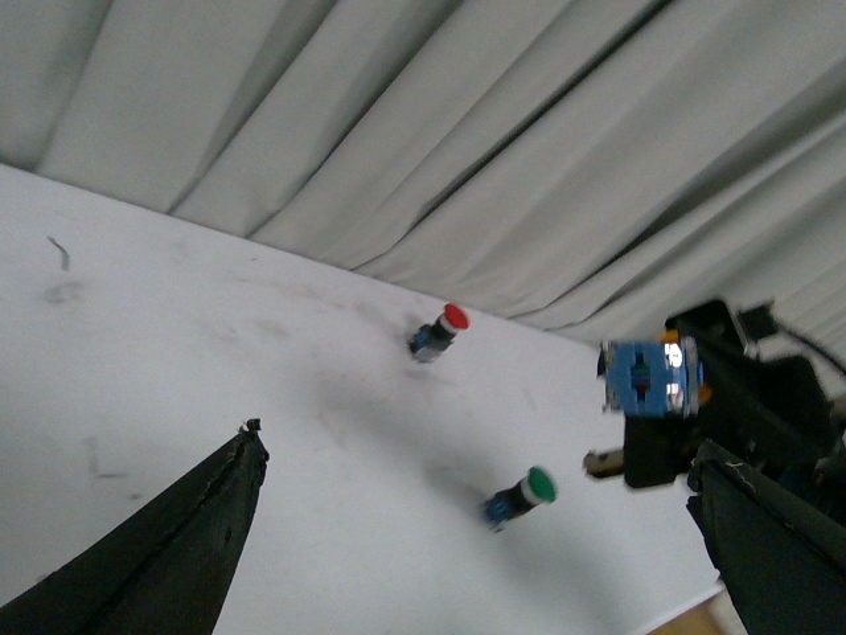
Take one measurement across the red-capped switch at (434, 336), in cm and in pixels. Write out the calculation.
Physical size ≈ 8.3 cm
Edge pixels: (413, 358), (462, 309)
Size in pixels = sqrt((462 - 413)^2 + (358 - 309)^2) = 69 px
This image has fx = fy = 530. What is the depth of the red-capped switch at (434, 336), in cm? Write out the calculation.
Distance from the camera = focal length * physical size / size in pixels = 530 * 8.3 / 69 = 63.8 cm
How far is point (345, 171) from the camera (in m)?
0.50
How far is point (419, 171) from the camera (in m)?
0.54
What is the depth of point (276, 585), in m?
0.36
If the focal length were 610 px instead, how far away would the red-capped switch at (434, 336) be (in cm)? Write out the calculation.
Distance from the camera = focal length * physical size / size in pixels = 610 * 8.3 / 69 = 73.4 cm
